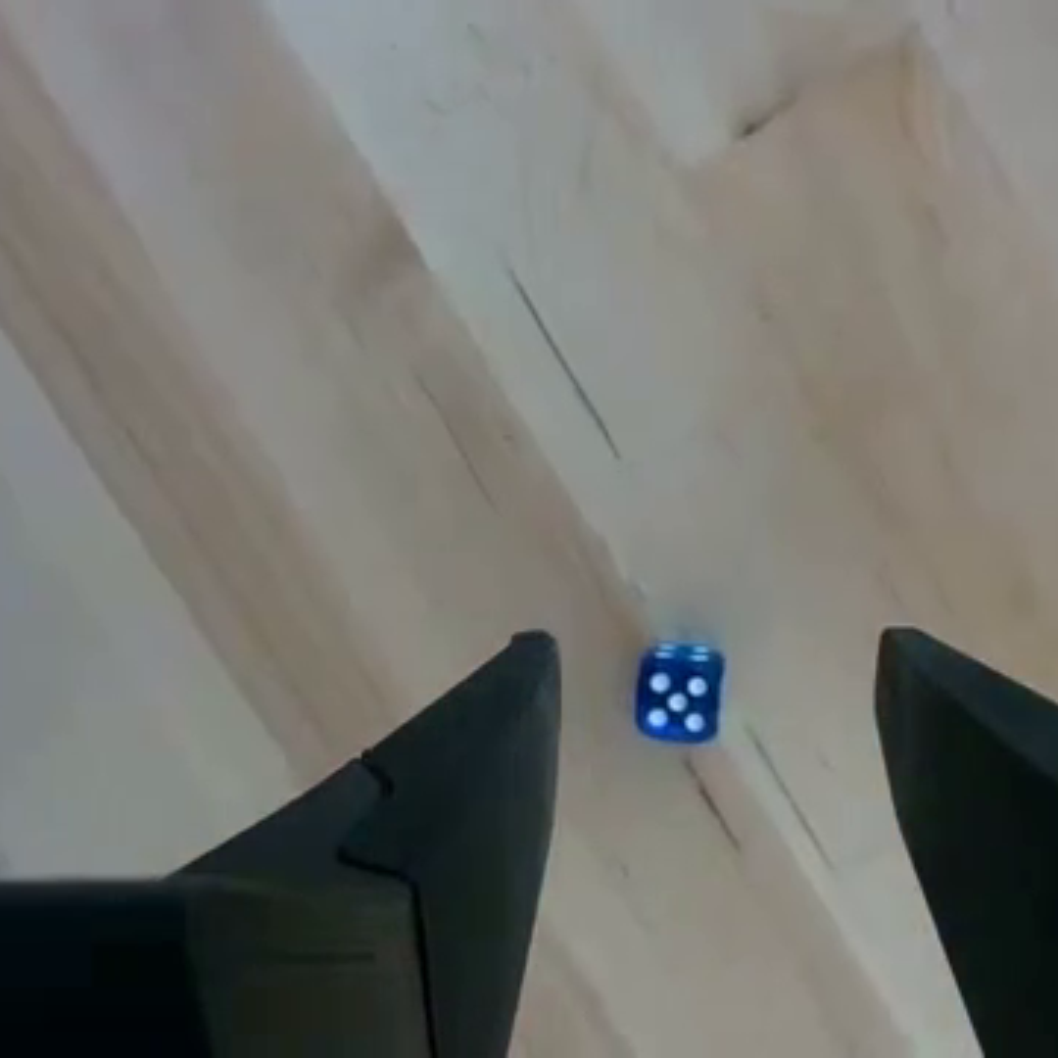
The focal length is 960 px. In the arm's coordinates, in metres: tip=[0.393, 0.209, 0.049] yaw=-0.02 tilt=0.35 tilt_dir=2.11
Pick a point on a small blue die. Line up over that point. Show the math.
Small blue die: pixel (686, 665)
Spot straight below the gripper: (774, 612)
Offset right in the image ~ -0.014 m
Offset up in the image ~ -0.007 m
Image right, in the arm's axes = (cos(yaw), sin(yaw)) = (cos(-0.02), sin(-0.02)) = (1.000, -0.020)
Image up, in the arm's axes = (-sin(yaw), cos(yaw)) = (0.020, 1.000)
Move = offset right * image right + offset up * image up = -0.014 * (1.000, -0.020) + (-0.007) * (0.020, 1.000) = (-0.014, -0.007) m
Target = tip + move = (0.393, 0.209) + (-0.014, -0.007) = (0.379, 0.202) m
Length of the move = sqrt((-0.014)**2 + (-0.007)**2) = 0.016 m
Lined up before the move (within 0.02 m)? 0.016 < 0.02, so yes
